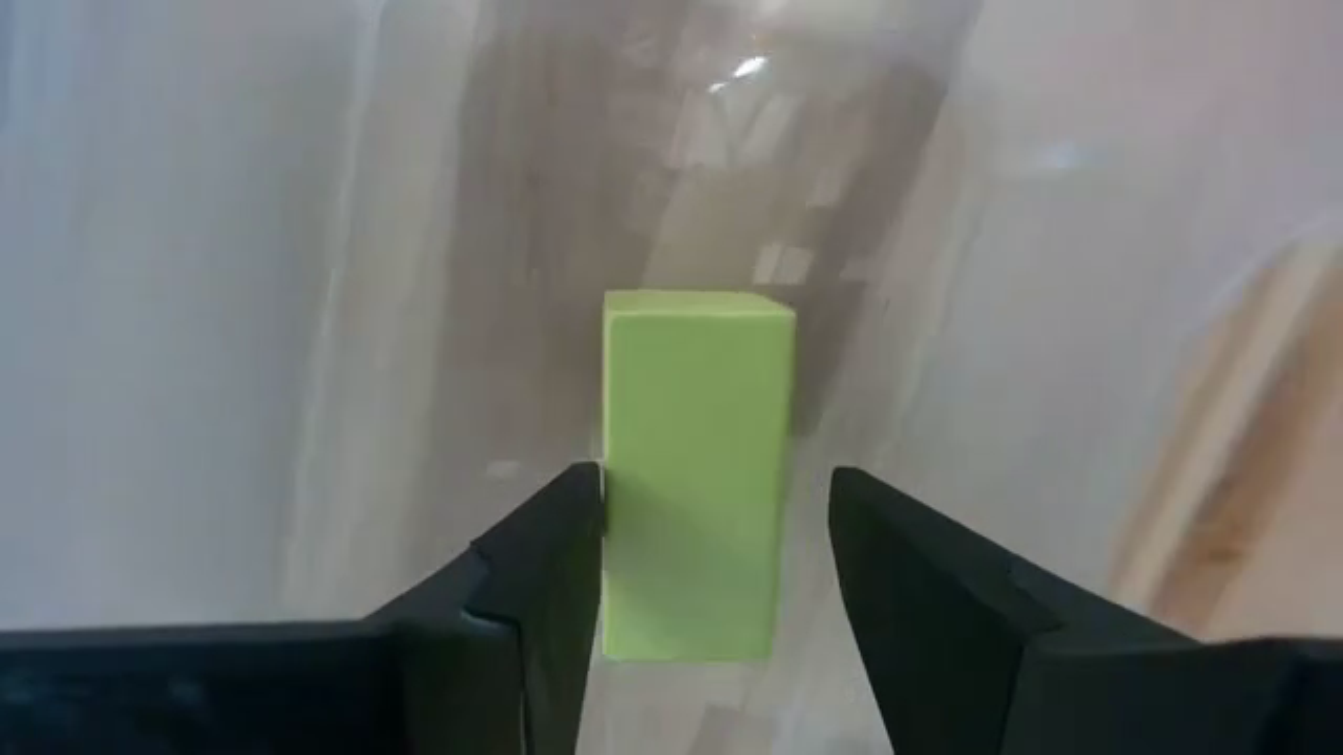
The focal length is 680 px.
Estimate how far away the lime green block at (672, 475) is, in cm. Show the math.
Physical size: about 2.7 cm
Opposite edges: (606, 475), (784, 477)
Apparent size = sqrt((784 - 606)^2 + (477 - 475)^2) = 178 px
Distance from the camera = focal length * physical size / apparent size = 680 * 2.7 / 178 = 10.3 cm
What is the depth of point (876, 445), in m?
0.15
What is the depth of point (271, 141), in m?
0.13
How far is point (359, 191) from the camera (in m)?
0.13
